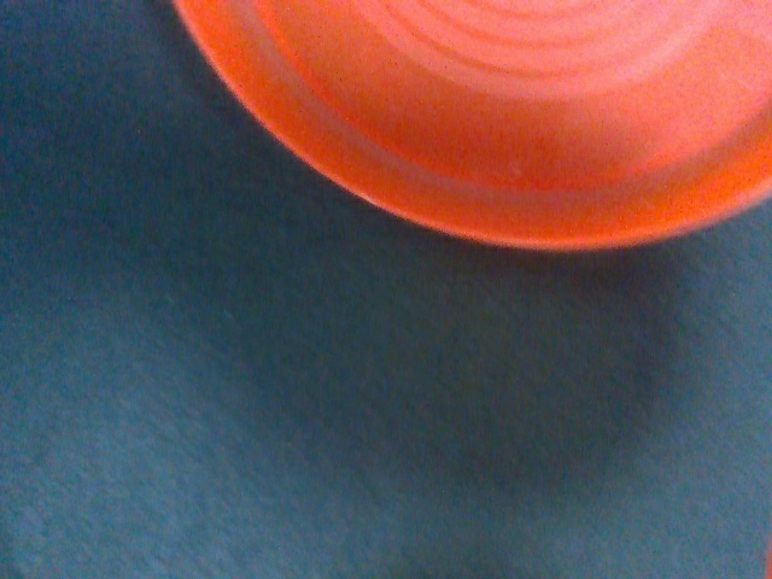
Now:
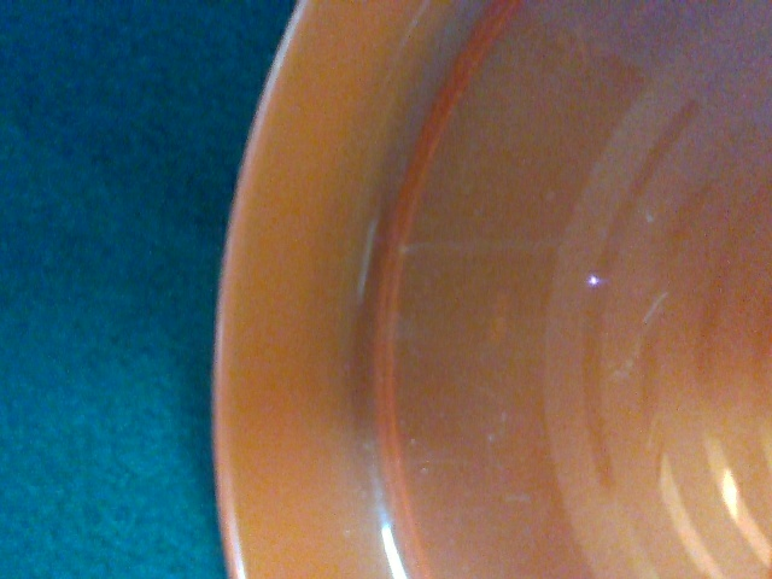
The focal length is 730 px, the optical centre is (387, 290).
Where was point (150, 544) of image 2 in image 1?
[153, 72]
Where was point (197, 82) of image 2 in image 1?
out of view
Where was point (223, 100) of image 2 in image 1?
out of view
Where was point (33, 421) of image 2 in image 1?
[79, 24]
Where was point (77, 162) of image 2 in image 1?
out of view
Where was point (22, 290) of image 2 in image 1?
out of view
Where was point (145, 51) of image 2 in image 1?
out of view
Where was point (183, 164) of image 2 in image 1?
out of view
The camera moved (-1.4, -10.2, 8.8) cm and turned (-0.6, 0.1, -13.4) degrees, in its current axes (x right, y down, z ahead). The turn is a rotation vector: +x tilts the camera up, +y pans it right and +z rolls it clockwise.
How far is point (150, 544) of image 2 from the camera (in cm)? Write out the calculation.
In image 1: (153, 72)
Lens distortion: small
With the camera's turn undone = (153, 72) rotated by (0.6, -0.1, 13.4) degrees = (209, 15)
Shift in y = 15 - 544 = -529 px
Pixels from centre = 15 - 290 = -275 px
Depth = (focal length * move down - pixels from centre * move ahead) / shift = (730 * (-10.2) - (-275) * 8.8) / (-529) = (-7446 - (-2420)) / (-529) = -5026 / (-529) = 9.5 cm
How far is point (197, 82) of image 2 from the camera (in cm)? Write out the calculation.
In image 1: out of view, so can't triangulate
Depth ≈ 9.6 cm
